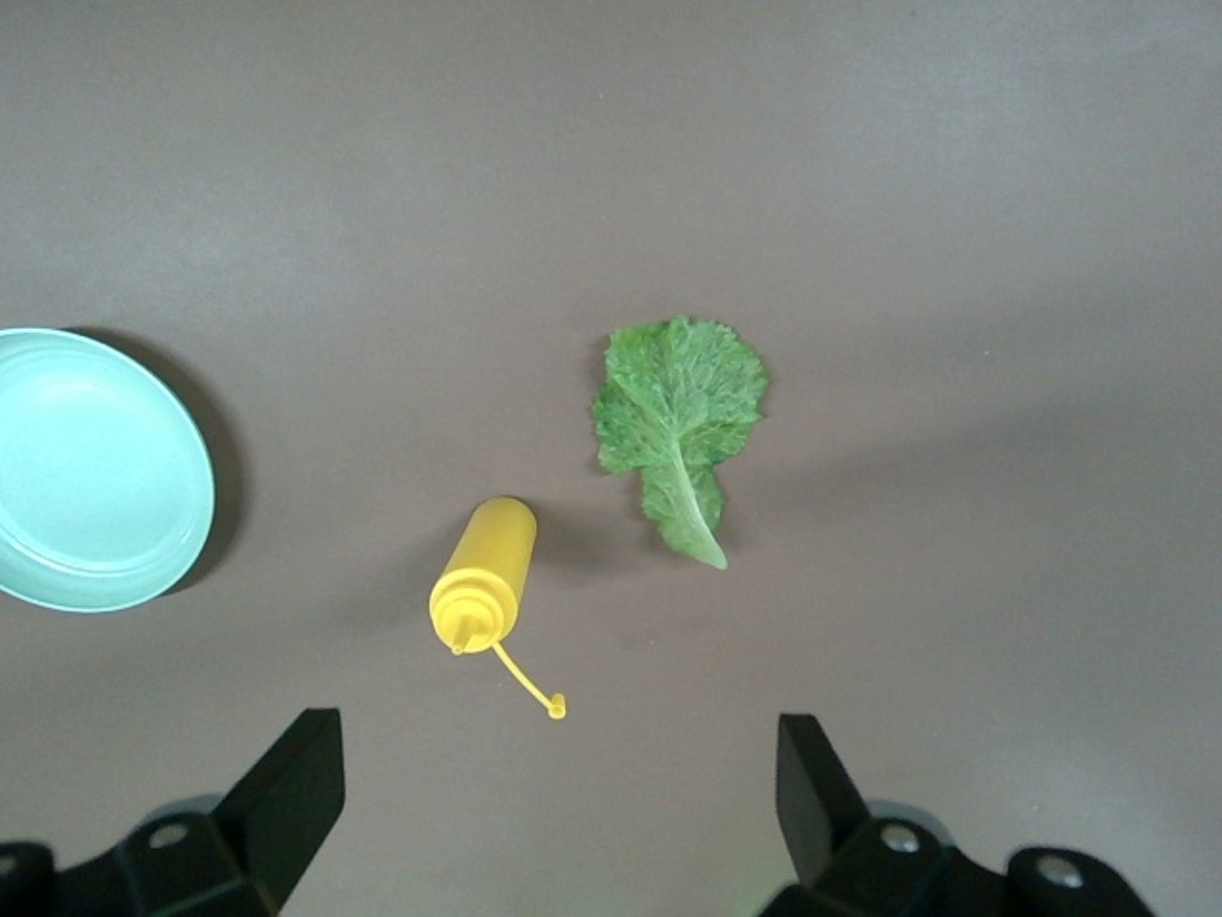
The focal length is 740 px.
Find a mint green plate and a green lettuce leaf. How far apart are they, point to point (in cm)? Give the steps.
Mint green plate: at (107, 497), depth ≈ 51.8 cm
Green lettuce leaf: at (676, 405), depth ≈ 49.2 cm
Offset across the image ≈ 40.5 cm
Depth offset = 51.8 - 49.2 = 2.6 cm
Distance = √(offset across the image² + depth offset²) = √(40.5² + 2.6²) = 40.6 cm
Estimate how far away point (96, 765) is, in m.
0.585
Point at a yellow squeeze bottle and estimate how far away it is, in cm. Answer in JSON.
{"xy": [478, 593], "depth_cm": 38.8}
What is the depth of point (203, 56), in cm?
45.2
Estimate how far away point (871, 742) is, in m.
0.591
